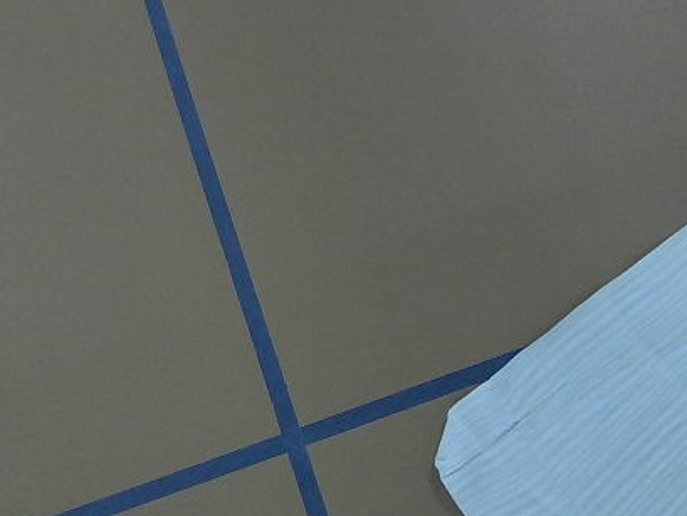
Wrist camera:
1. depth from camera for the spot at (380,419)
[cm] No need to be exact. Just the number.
41
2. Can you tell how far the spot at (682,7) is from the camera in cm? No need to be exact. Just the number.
45
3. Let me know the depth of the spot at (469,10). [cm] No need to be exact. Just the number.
46
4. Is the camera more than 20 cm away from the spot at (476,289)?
yes
